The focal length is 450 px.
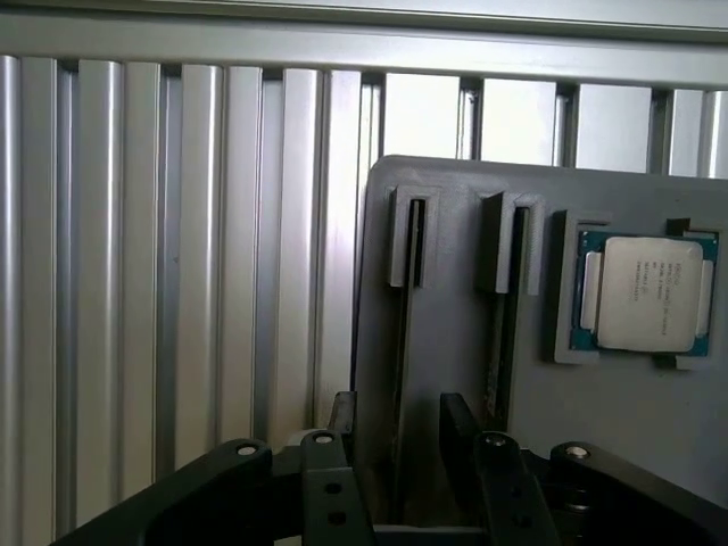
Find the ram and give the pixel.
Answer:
(402, 330)

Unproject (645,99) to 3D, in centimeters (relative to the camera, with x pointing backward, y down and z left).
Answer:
(-18.2, -7.4, -11.6)

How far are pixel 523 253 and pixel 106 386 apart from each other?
170mm

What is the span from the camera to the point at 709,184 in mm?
178

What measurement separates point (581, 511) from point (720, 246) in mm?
130

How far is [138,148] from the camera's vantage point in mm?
178

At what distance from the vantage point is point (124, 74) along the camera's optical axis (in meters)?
0.177

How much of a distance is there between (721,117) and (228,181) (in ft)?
0.674

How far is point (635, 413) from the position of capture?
0.590 ft

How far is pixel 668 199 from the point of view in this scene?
6.97 inches

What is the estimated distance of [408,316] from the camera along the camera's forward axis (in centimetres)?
15.0

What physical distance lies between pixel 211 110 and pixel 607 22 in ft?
0.539

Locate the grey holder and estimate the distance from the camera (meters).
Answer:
[454,193], 0.175 meters

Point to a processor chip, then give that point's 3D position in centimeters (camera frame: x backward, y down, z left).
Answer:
(643, 294), at (-16.4, 0.6, -10.4)

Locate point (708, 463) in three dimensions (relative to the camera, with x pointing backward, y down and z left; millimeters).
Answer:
(-182, 76, -142)

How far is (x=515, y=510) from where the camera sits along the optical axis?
0.254ft

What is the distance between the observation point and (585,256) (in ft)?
0.541
